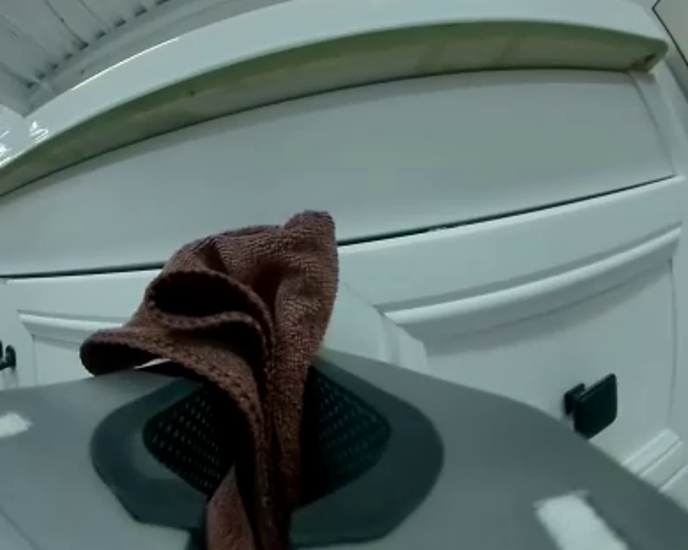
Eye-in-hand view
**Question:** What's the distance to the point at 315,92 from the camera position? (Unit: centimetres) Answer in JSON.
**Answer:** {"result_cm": 13.6}

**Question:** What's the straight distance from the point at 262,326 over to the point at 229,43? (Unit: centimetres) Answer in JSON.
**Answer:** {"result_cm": 15.2}

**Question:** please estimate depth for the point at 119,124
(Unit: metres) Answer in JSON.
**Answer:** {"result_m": 0.117}

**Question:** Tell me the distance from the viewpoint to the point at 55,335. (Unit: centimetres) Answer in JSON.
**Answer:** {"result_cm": 13.7}

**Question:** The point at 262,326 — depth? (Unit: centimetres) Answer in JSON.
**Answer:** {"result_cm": 8.3}

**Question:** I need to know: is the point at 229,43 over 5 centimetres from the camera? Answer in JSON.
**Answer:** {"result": true}

